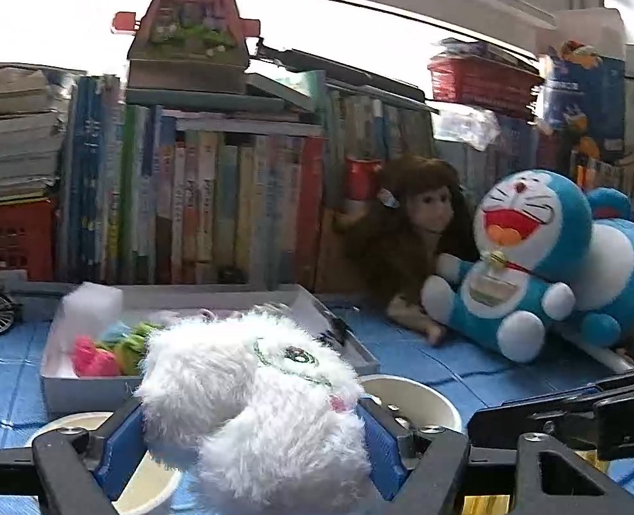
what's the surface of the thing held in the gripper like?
it's covered in shaggy, fuzzy fur.
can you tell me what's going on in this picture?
a gripper is holding a fluffy white plush over a blue-covered table, with a box, bowls, a doll, blue and white plush toys and rows of books behind it.
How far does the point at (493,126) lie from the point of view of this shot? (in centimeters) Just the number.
70.2
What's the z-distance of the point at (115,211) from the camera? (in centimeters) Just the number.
58.4
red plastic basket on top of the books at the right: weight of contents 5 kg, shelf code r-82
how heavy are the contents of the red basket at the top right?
5 kg
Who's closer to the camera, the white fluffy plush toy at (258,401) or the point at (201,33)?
white fluffy plush toy at (258,401)
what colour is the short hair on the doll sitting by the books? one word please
long
